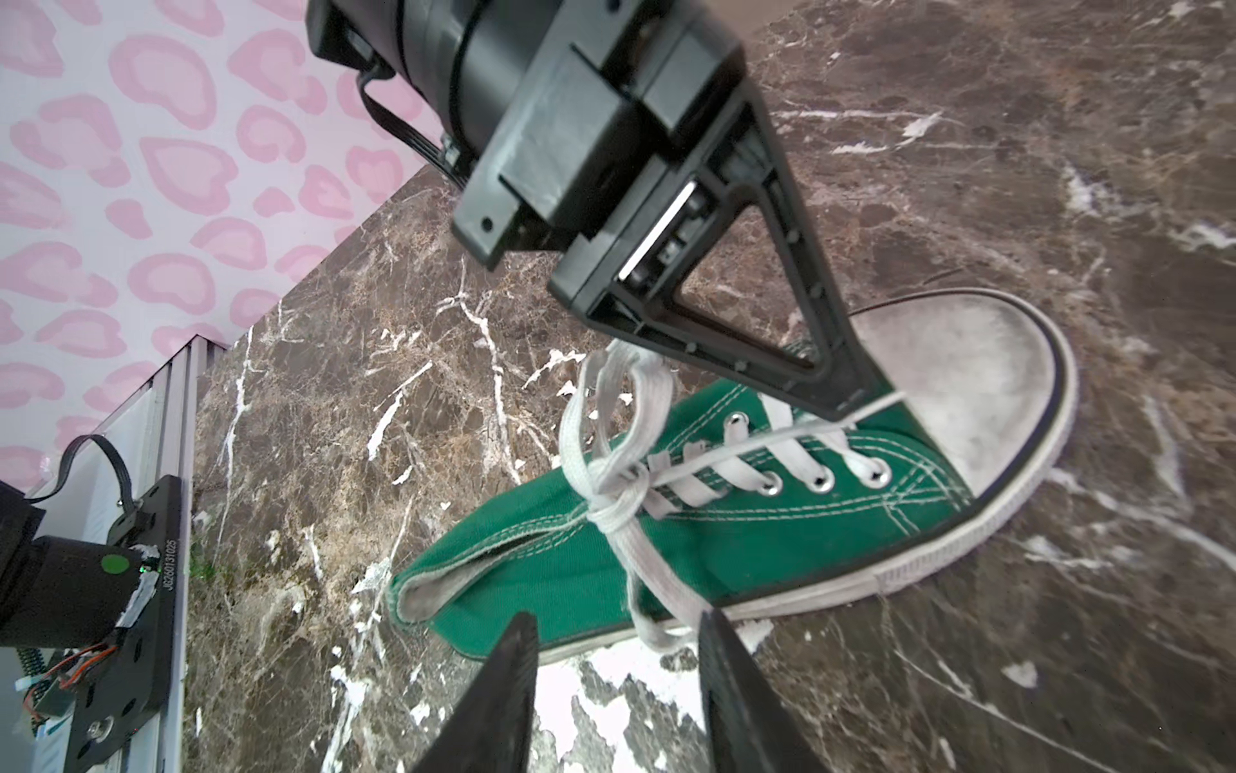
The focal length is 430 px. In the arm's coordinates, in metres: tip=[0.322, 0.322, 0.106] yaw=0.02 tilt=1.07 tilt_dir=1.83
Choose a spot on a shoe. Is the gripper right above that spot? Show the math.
Shoe: pixel (753, 508)
Where the gripper would land: (710, 651)
Offset right in the picture ≈ 0.028 m
Offset up in the picture ≈ 0.041 m
Picture right, in the arm's axes = (cos(yaw), sin(yaw)) = (cos(0.02), sin(0.02)) = (1.000, 0.020)
Picture up, in the arm's axes = (-sin(yaw), cos(yaw)) = (-0.020, 1.000)
Move = offset right * picture right + offset up * picture up = 0.028 * (1.000, 0.020) + 0.041 * (-0.020, 1.000) = (0.027, 0.042) m
New position = tip + move = (0.322, 0.322) + (0.027, 0.042) = (0.349, 0.364) m
Distance to move = sqrt(0.027^2 + 0.042^2) = 0.050 m
Lined up (within 0.02 m)? 0.050 >= 0.02, so no
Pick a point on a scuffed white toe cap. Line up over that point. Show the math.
Scuffed white toe cap: pixel (976, 358)
Where the gripper would land: (710, 651)
Offset right in the picture ≈ 0.108 m
Offset up in the picture ≈ 0.076 m
Picture right, in the arm's axes = (cos(yaw), sin(yaw)) = (cos(0.02), sin(0.02)) = (1.000, 0.020)
Picture up, in the arm's axes = (-sin(yaw), cos(yaw)) = (-0.020, 1.000)
Move = offset right * picture right + offset up * picture up = 0.108 * (1.000, 0.020) + 0.076 * (-0.020, 1.000) = (0.106, 0.078) m
New position = tip + move = (0.322, 0.322) + (0.106, 0.078) = (0.428, 0.400) m
Distance to move = sqrt(0.106^2 + 0.078^2) = 0.132 m
Lined up before the move (within 0.02 m)? 0.132 >= 0.02, so no
